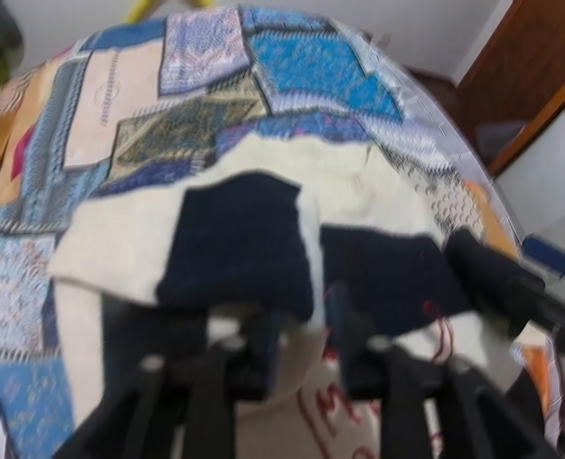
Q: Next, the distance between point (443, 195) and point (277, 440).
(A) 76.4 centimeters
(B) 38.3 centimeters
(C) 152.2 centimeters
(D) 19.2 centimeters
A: B
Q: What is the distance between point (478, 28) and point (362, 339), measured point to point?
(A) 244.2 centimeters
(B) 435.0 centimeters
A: A
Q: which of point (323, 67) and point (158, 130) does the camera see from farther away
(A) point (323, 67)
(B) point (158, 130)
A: A
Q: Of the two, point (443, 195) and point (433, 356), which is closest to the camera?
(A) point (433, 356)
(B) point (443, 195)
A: A
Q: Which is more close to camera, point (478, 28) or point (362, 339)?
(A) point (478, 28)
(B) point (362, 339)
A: B
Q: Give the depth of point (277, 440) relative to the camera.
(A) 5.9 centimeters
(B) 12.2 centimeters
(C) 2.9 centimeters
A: B
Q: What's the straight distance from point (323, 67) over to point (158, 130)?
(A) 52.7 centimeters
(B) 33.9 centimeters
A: B
